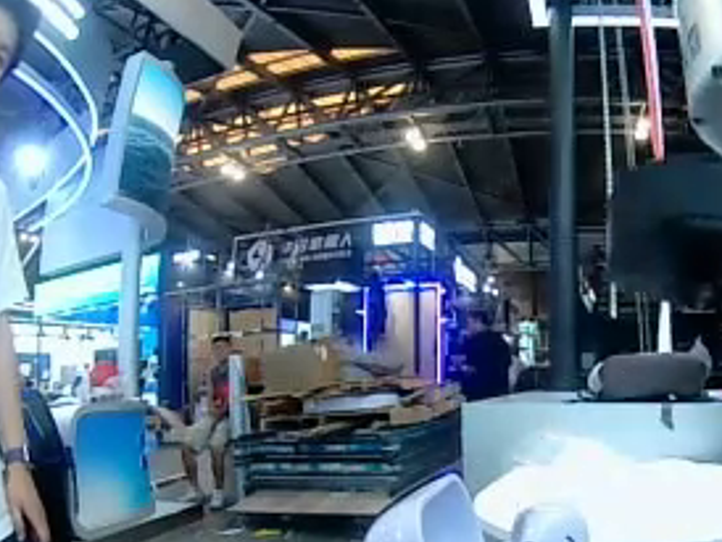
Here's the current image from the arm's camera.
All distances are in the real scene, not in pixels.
Please determine how far apart the spot at pixel (x=117, y=159) and the spot at pixel (x=391, y=77) are.
Close to 334 cm.
Could you figure out which of the spot at pixel (x=193, y=64) and the spot at pixel (x=391, y=77) is farther away?
I'd go with the spot at pixel (x=391, y=77).
How far is it from the spot at pixel (x=193, y=64) over to the spot at pixel (x=156, y=148)?
Looks like 88 cm.
How much distance separates the camera from the spot at pixel (x=156, y=148)?
Somewhere near 326 cm.
Tell me how far into the scene the spot at pixel (x=151, y=19) sits, measured from the camera.
Close to 327 cm.
From this vantage point, how far off is the spot at pixel (x=328, y=511)?
Approximately 256 cm.
What is the Euclidean distance between the spot at pixel (x=673, y=477) and the spot at pixel (x=151, y=19)?
My estimate is 380 cm.
